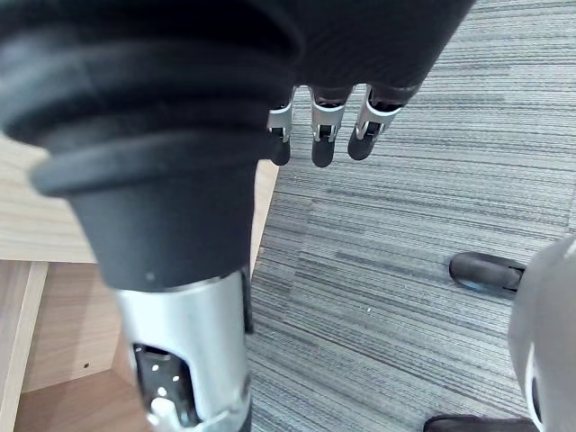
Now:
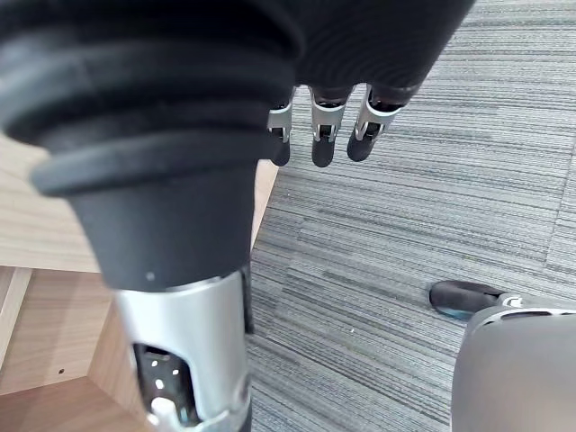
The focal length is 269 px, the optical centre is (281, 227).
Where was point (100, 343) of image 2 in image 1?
[121, 336]
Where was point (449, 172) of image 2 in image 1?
[461, 139]
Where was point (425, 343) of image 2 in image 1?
[444, 317]
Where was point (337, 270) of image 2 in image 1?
[350, 250]
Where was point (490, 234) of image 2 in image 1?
[508, 201]
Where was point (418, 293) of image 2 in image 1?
[434, 268]
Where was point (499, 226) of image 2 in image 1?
[516, 192]
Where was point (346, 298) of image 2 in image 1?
[361, 278]
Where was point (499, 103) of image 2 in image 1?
[510, 63]
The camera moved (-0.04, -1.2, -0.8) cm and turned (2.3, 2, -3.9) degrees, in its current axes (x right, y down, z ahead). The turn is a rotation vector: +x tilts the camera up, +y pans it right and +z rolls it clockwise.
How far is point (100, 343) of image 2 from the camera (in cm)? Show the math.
Same point in image 1: (121, 336)
Lens distortion: small
Corrected for the turn = (121, 336) rotated by (-2.3, -2, 3.9) degrees = (97, 339)
Parallax in y = 339 - 343 = -4 px, too small to triangulate
Depth by eye: about 71.6 cm
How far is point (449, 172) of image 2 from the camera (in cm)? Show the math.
Same point in image 1: (461, 139)
Lens distortion: small
Corrected for the turn = (461, 139) rotated by (-2.3, -2, 3.9) degrees = (451, 164)
Parallax in y = 164 - 172 = -8 px, too small to triangulate
Depth by eye: about 53.9 cm
